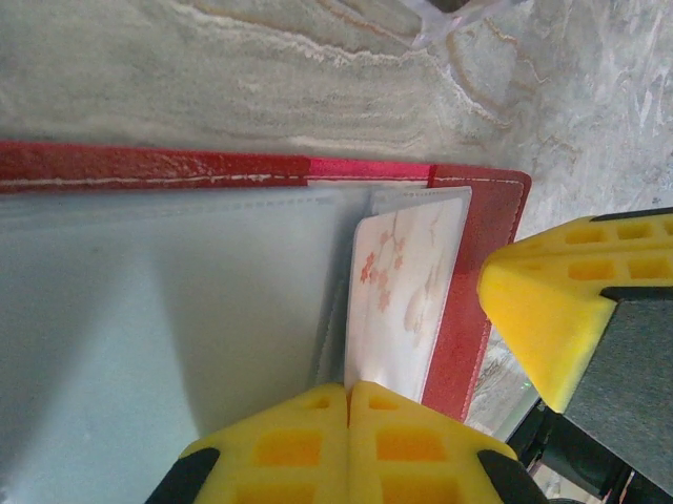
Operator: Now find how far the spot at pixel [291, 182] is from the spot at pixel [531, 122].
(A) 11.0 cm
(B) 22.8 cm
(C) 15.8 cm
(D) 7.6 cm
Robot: A
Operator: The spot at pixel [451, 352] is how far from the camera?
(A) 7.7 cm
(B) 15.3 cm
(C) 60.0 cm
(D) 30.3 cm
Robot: B
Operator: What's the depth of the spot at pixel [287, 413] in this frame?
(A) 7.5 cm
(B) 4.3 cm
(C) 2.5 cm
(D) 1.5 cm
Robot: A
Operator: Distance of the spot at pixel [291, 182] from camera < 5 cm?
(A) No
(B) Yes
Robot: A
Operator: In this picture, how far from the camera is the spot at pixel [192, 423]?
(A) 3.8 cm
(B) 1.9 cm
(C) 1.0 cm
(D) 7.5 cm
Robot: D
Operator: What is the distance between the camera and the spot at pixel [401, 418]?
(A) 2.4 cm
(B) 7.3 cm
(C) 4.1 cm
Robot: B
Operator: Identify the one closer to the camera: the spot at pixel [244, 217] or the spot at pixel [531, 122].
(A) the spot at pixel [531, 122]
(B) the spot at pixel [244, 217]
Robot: B
